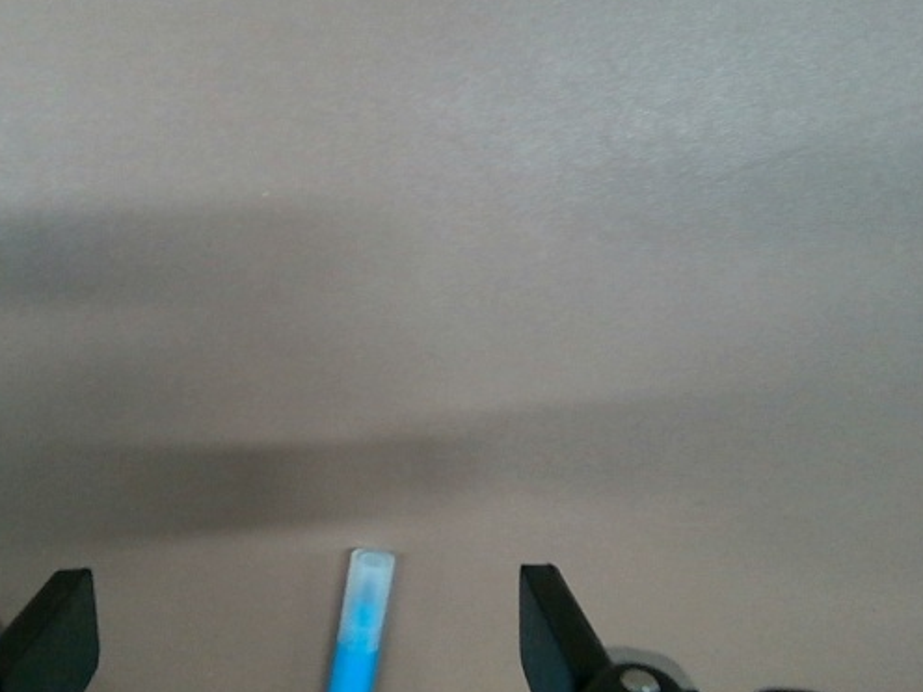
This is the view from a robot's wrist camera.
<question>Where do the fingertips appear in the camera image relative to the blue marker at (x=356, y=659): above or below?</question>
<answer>In the camera image, the fingertips are above the blue marker at (x=356, y=659).</answer>
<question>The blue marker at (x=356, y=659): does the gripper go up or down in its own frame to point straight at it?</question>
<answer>You'd move down.</answer>
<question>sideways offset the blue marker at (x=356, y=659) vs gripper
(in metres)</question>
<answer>About 0.012 metres right.</answer>
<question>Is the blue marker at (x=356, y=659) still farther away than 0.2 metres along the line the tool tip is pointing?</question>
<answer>No.</answer>
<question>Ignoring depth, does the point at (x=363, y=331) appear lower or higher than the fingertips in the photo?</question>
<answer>In the photo, the point at (x=363, y=331) appears higher than the fingertips.</answer>
